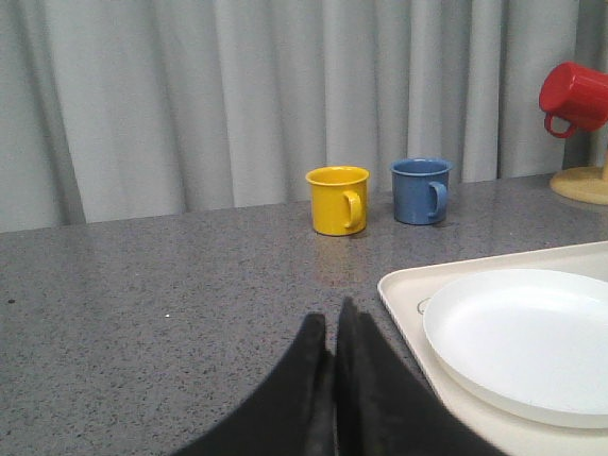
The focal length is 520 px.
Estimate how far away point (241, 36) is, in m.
0.669
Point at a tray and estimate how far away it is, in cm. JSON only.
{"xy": [409, 308], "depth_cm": 46.4}
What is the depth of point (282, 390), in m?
0.085
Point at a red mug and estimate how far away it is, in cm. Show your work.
Position in the image: (578, 99)
Endpoints: (567, 137), (588, 68)
Span in the image = √((588 − 567)² + (137 − 68)²) = 72 px
Real span ≈ 9.0 cm
Distance = focal length × real span ÷ span in the image = 520 × 9.0 ÷ 72 = 65.0 cm
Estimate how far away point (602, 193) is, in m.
0.698
